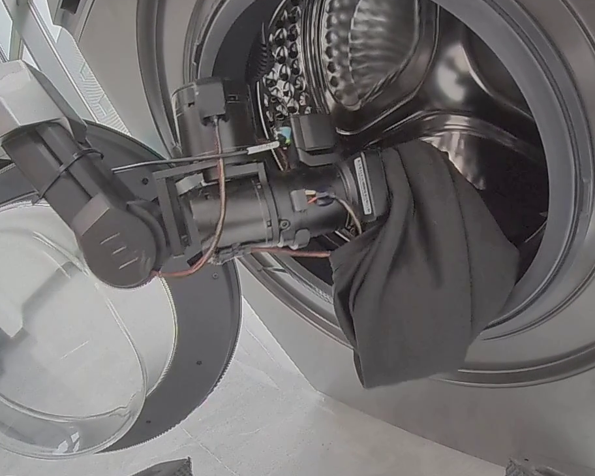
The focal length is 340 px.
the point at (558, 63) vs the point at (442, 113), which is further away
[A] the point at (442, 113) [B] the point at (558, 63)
A
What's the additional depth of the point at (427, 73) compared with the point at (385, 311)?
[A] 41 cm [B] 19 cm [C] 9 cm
B
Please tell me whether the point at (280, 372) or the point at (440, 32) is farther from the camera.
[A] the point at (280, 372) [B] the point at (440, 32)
A
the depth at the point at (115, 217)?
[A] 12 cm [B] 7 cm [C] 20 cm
C
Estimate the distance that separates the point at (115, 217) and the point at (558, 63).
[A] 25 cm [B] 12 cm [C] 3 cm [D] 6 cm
A
